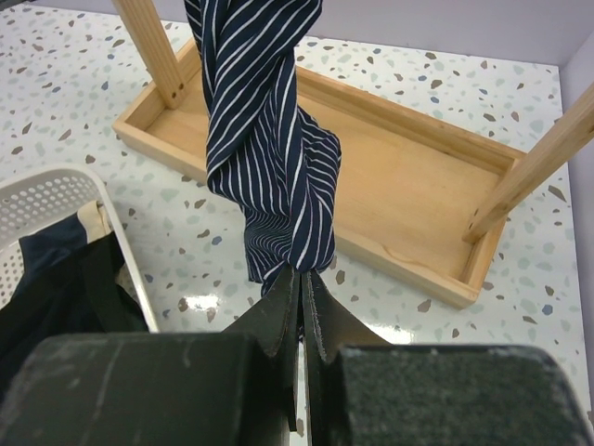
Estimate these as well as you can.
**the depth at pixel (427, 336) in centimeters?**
about 46 cm

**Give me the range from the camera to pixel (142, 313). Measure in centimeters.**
about 42 cm

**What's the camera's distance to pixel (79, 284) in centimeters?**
about 42 cm

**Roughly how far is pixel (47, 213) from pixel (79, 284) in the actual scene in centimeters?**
about 17 cm

